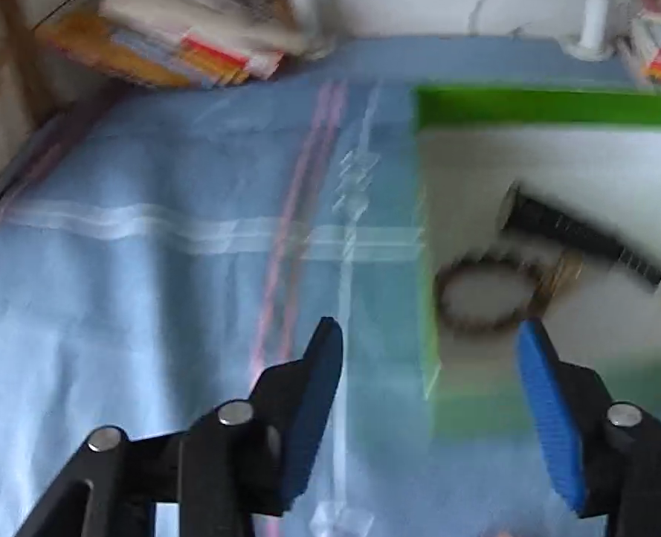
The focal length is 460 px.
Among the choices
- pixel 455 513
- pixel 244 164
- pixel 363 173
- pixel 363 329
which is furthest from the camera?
pixel 244 164

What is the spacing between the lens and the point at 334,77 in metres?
0.437

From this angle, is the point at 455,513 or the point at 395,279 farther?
the point at 395,279

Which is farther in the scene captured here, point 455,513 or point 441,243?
point 441,243

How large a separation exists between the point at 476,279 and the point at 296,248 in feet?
0.383

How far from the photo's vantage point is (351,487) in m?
0.199

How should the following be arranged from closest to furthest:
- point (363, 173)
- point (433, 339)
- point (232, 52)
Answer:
point (433, 339)
point (363, 173)
point (232, 52)

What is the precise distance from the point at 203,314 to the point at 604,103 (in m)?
0.302

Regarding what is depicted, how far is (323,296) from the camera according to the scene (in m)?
0.273

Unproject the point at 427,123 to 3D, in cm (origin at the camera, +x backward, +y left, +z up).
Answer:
(-29.4, -6.4, 9.8)

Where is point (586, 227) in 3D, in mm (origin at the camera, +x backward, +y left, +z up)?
(-241, -151, 22)

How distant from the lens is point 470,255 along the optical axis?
0.874 ft

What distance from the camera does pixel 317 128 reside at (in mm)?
384

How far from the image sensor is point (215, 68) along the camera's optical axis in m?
0.439

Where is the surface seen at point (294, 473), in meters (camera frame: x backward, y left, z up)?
(-0.074, 0.008, -0.036)

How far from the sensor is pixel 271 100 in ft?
1.371

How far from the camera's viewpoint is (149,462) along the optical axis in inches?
3.00

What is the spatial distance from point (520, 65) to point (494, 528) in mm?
465

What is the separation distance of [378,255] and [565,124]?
0.530 feet

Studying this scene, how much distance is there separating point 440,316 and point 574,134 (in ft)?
0.560

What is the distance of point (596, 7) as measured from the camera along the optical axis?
15.57 inches

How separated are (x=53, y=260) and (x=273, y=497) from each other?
0.342 m

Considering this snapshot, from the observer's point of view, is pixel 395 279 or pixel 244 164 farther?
pixel 244 164
